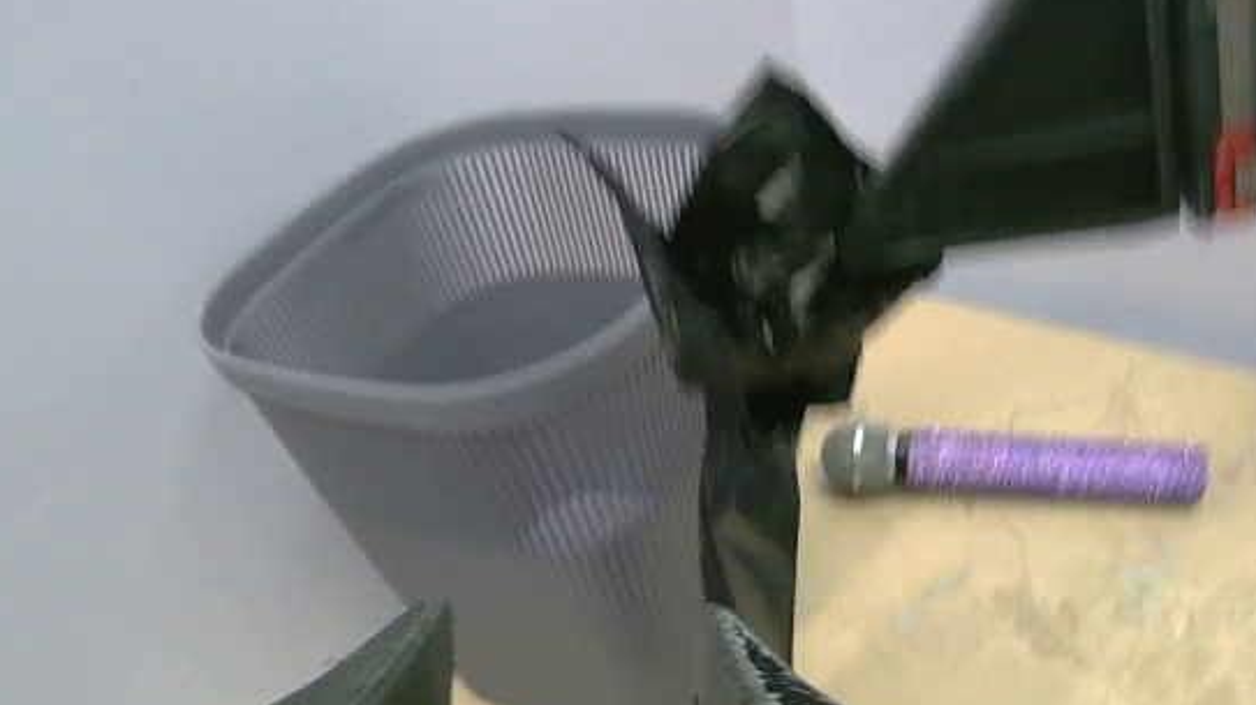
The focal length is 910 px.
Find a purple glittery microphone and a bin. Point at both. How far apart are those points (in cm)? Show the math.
Purple glittery microphone: at (866, 456), depth ~ 62.6 cm
Bin: at (438, 338), depth ~ 58.2 cm
Gap across the image ~ 29.8 cm
Depth gap = 62.6 - 58.2 = 4.4 cm
Straight-line distance = sqrt(gap across the image**2 + depth gap**2) = sqrt(29.8**2 + 4.4**2) = 30.1 cm
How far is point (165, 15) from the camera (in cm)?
42.4
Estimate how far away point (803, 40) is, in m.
0.766
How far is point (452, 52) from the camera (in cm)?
54.1
